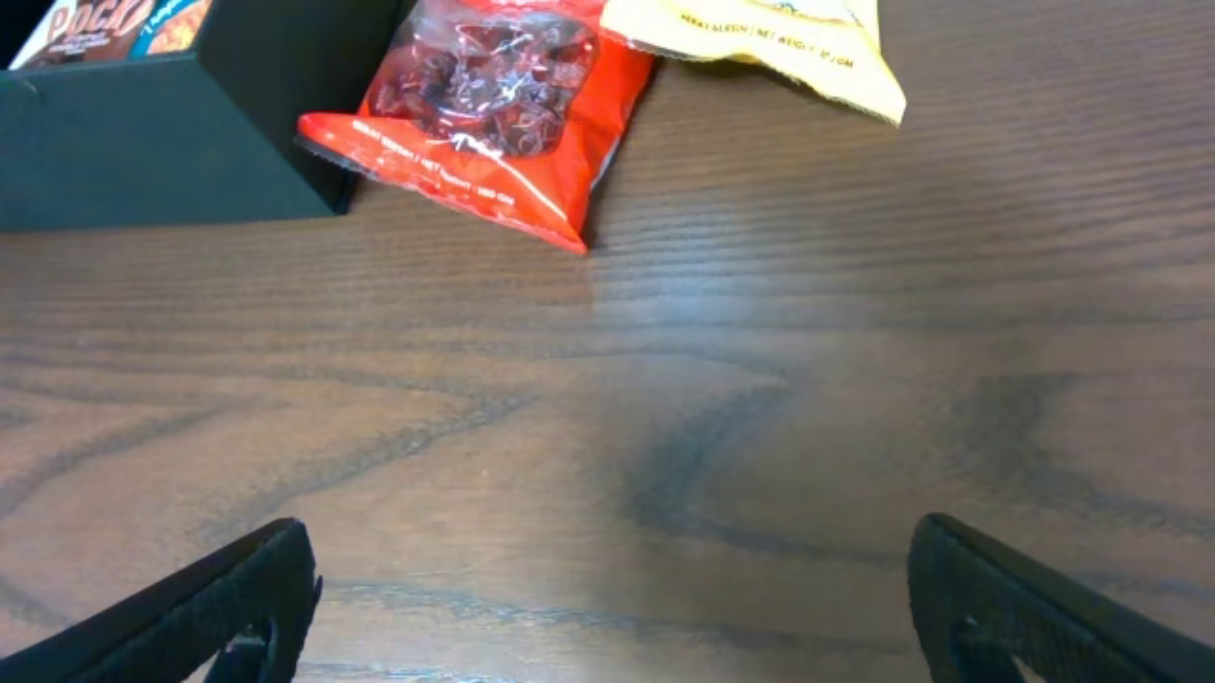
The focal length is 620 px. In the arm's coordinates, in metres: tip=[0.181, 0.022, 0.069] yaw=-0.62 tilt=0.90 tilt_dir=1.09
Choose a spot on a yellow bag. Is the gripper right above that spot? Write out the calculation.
Yellow bag: at (807, 36)
Where the gripper would land: (653, 599)
Error right in the image ≈ 0.061 m
Error up in the image ≈ 0.175 m
Image right, in the arm's axes = (cos(yaw), sin(yaw)) = (cos(-0.62), sin(-0.62)) = (0.814, -0.581)
Image up, in the arm's axes = (-sin(yaw), cos(yaw)) = (0.581, 0.814)
Move = error right × image right + error up × image up = 0.061 × (0.814, -0.581) + 0.175 × (0.581, 0.814) = (0.151, 0.107) m
Goal = tip + move = (0.181, 0.022) + (0.151, 0.107) = (0.332, 0.129) m
Distance to move = √(0.151² + 0.107²) = 0.185 m
Lined up (within 0.02 m)? 0.185 ≥ 0.02, so no
